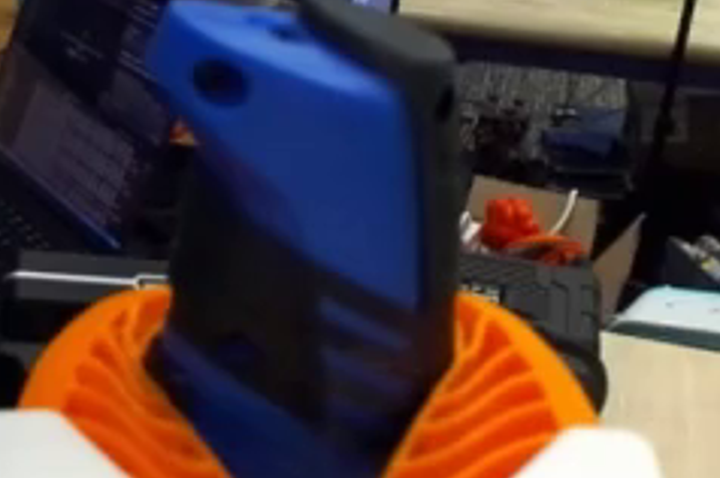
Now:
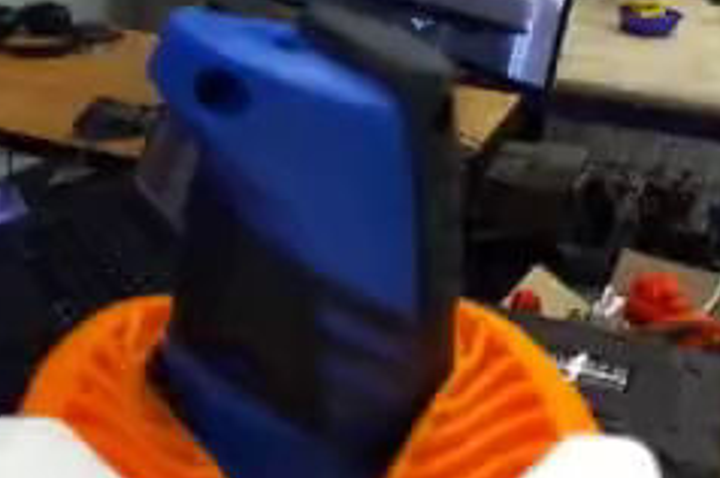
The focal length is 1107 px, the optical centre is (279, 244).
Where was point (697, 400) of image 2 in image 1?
[566, 315]
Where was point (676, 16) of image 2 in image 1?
out of view
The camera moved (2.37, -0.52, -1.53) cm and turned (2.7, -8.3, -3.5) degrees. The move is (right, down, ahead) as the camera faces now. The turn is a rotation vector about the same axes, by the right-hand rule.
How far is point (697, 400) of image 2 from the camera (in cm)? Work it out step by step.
Match in image 1: (566, 315)
Lens distortion: small
With the camera's turn undone = (566, 315) rotated by (-2.7, 8.3, 3.5) degrees = (740, 396)
Disparity in x = 740 - 697 = 43 px
Pixels from centre = 740 - 279 = 461 px
Depth = (focal length * move right - pixels from centre * move ahead) / disparity = (1107 * 2.37 - 461 * (-1.53)) / 43 = (2623.59 - (-705.33)) / 43 = 3328.92 / 43 = 77.4 cm
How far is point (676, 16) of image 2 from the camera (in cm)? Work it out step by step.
Match in image 1: out of view, so can't triangulate
Estimated depth ~ 243.8 cm
